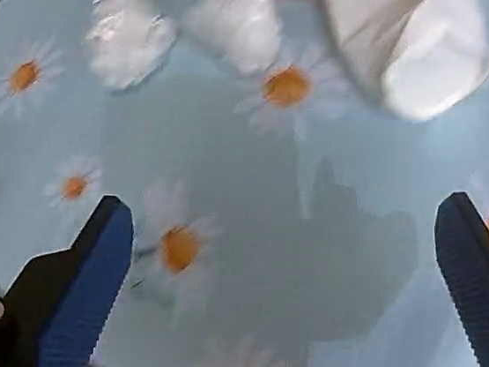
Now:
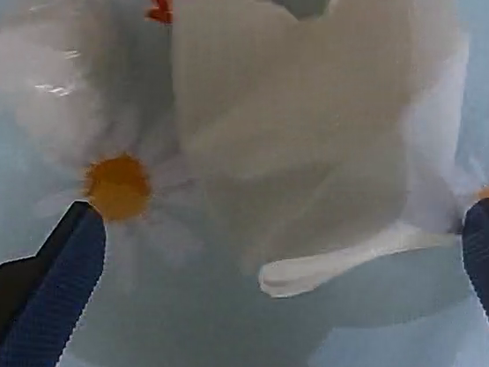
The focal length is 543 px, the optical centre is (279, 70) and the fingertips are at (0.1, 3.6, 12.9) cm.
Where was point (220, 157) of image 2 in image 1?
[358, 56]
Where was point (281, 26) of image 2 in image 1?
out of view
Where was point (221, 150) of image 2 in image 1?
[358, 52]
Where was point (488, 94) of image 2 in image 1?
out of view
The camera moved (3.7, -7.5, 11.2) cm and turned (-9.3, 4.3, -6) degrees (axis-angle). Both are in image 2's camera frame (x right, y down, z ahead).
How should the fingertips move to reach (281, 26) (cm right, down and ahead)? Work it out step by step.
In image 1: out of view, so can't triangulate
Depth ≈ 14.4 cm
Right of the camera = (x - centre x) × depth / focal length = (281 - 279) × 14.4 / 543 = 0.1 cm
Down from the camera = (y - centre y) × depth / focal length = (26 - 70) × 14.4 / 543 = -1.2 cm
From the fingertips = (right, down, depth) - fingertips = (0.1, -1.2, 14.4) - (0.1, 3.6, 12.9) = (0.0, -4.8, 1.5) cm
If I closed now, would that point be between the fingertips? no
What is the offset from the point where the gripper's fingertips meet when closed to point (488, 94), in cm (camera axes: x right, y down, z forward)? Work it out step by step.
In image 1: out of view, so can't triangulate
Depth ≈ 16.0 cm
Right of the camera ≈ 6.5 cm
Down from the camera ≈ 0.8 cm
From the fingertips = (right, down, depth) - fingertips = (6.5, 0.8, 16.0) - (0.1, 3.6, 12.9) = (6.4, -2.8, 3.1) cm
If I closed now, would that point be between the fingertips? no
